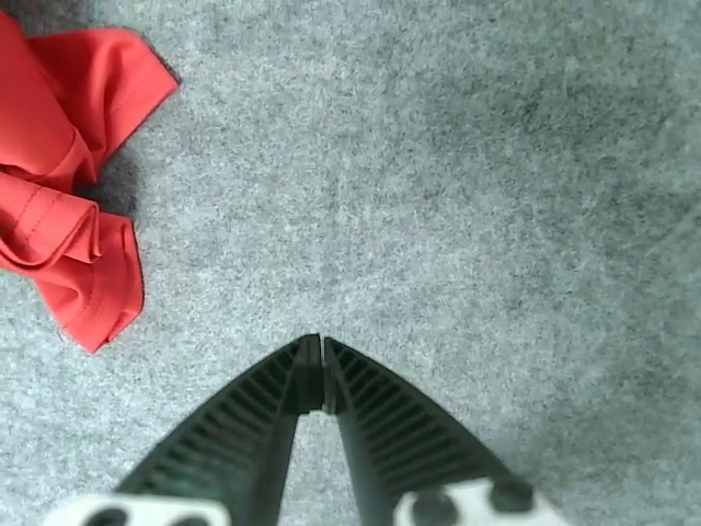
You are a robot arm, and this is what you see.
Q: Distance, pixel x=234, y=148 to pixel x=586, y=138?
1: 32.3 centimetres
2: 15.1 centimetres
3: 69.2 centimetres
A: 2
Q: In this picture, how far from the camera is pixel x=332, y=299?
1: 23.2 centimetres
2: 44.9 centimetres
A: 1
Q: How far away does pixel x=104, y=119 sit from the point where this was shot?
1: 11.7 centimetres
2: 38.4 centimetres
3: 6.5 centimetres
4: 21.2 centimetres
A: 4
